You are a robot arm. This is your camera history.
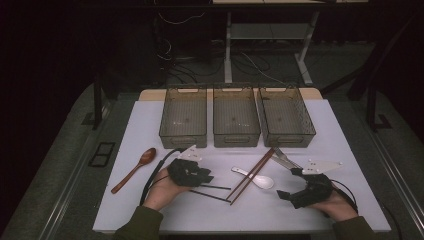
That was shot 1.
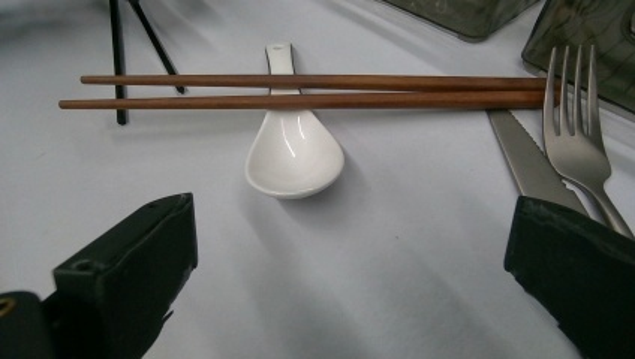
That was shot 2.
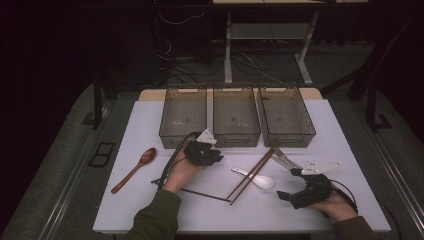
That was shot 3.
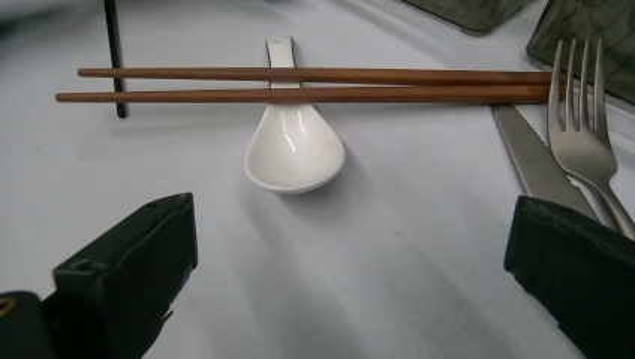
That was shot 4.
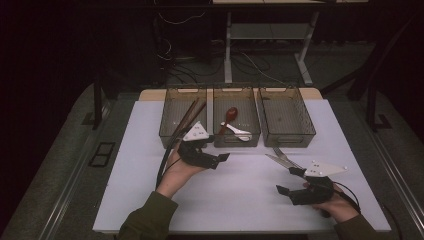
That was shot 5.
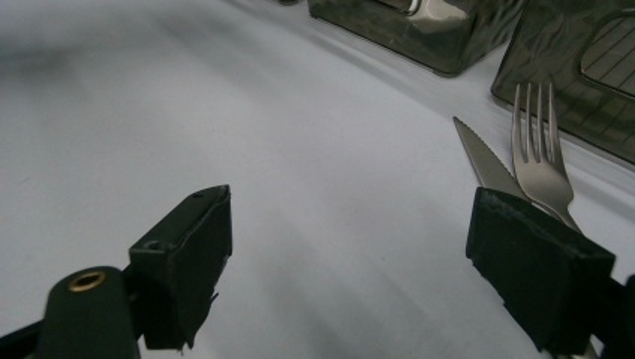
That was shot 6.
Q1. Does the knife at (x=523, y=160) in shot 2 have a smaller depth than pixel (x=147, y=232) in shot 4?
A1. No

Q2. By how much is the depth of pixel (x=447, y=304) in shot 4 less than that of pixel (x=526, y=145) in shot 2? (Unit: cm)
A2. 3.4 centimeters

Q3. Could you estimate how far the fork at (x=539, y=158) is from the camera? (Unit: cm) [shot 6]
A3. 16.0 centimeters

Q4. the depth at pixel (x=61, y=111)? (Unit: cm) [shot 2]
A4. 20.7 centimeters

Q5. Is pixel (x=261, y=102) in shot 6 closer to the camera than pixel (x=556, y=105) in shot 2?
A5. No

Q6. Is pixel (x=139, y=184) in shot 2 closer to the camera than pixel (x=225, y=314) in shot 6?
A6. No

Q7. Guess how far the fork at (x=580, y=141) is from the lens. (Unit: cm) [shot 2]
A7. 14.2 centimeters

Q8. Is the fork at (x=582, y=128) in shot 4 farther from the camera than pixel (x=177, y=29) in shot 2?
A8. No

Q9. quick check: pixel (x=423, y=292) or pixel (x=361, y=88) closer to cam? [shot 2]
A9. Pixel (x=423, y=292)

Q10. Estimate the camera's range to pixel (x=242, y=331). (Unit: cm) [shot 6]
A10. 12.2 centimeters

